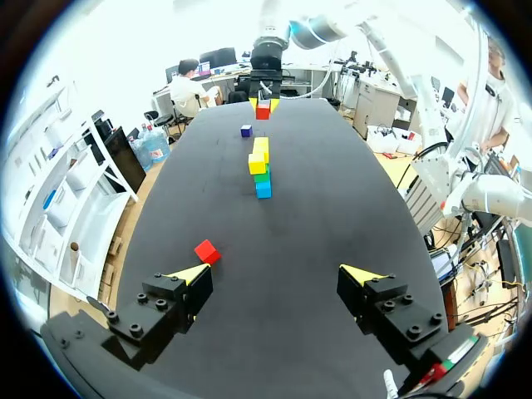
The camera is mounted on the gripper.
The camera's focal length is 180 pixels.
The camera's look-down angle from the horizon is 49 deg.
